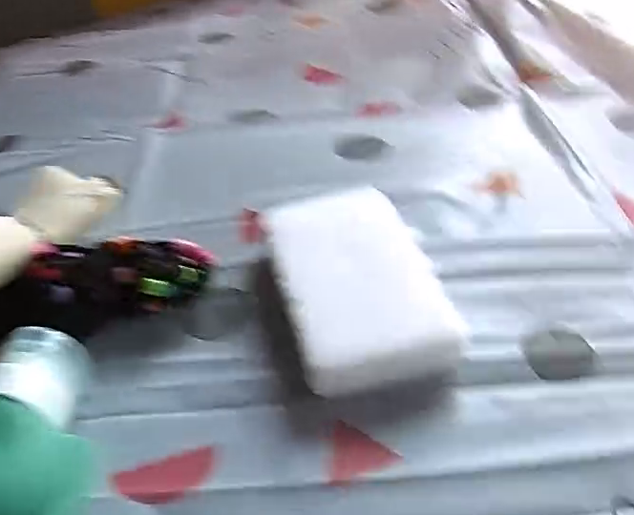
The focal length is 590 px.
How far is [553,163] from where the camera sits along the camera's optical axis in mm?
310

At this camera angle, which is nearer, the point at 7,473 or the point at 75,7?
the point at 7,473

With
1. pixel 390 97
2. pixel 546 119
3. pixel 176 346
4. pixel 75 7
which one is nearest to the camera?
pixel 176 346

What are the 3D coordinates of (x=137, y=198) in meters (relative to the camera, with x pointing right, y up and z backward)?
(-0.098, 0.036, -0.318)

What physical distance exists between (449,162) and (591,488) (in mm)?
194

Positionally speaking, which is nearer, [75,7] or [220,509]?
[220,509]

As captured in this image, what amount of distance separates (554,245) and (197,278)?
16.2cm

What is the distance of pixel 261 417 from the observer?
0.200 metres

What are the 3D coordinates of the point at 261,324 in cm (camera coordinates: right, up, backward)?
(-2.2, -2.7, -23.5)

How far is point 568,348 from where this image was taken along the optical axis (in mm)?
214

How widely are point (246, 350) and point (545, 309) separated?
12.4 cm

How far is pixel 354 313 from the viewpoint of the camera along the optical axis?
20.8 centimetres

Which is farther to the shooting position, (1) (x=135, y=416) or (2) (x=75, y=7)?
(2) (x=75, y=7)

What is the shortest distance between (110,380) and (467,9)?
40.4 centimetres

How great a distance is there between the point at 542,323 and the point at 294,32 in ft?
1.248

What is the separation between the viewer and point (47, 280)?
0.225 metres

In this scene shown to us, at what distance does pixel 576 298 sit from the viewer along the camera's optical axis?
0.770ft

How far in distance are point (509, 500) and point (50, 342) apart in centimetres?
16.8

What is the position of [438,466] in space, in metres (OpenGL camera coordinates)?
(0.041, -0.066, -0.180)

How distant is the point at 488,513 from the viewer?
166mm

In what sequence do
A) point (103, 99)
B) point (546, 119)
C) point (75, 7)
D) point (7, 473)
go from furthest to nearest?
point (75, 7) > point (103, 99) > point (546, 119) > point (7, 473)

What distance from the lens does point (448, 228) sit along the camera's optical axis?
0.273 meters

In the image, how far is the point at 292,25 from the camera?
53.1 cm
